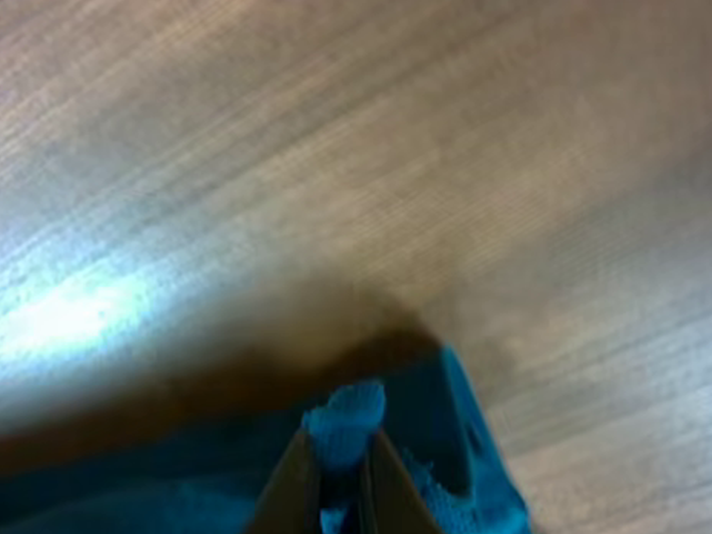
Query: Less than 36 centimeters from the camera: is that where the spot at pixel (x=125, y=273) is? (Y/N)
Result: Y
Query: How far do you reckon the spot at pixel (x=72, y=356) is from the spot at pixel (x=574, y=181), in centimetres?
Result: 25.4 centimeters
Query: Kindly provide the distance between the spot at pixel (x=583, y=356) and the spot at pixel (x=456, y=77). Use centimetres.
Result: 13.1 centimeters
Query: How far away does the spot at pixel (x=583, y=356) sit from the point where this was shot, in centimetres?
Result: 21.8 centimeters
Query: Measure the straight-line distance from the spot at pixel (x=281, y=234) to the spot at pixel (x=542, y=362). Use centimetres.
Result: 13.0 centimeters
